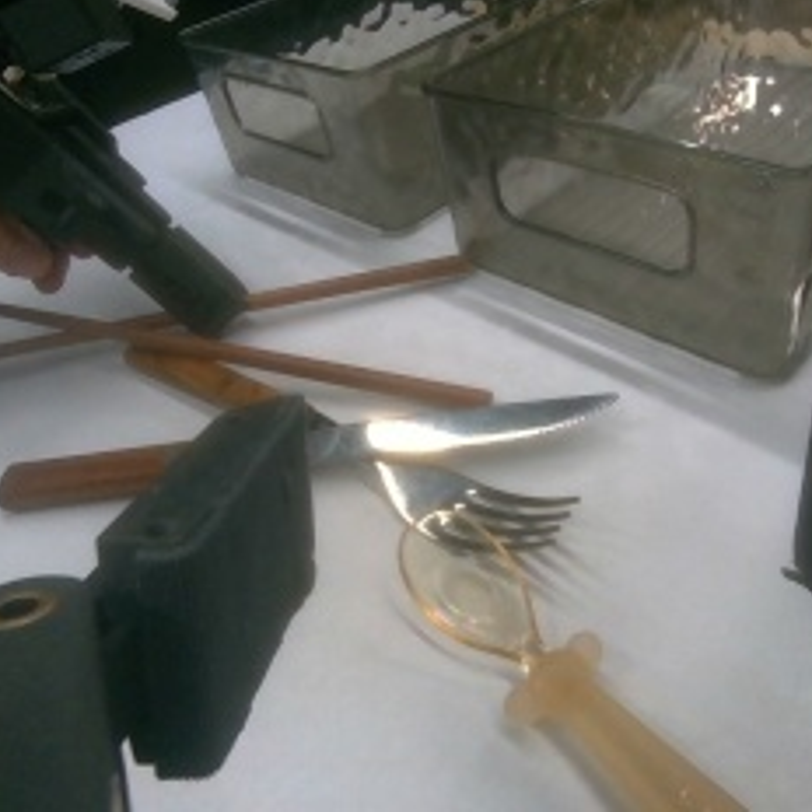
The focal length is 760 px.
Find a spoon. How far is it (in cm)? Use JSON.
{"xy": [467, 582], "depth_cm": 20.9}
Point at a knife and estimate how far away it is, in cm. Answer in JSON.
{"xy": [40, 484], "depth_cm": 24.7}
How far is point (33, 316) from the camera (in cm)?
33.5
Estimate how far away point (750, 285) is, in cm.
22.8
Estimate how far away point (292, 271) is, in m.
0.346
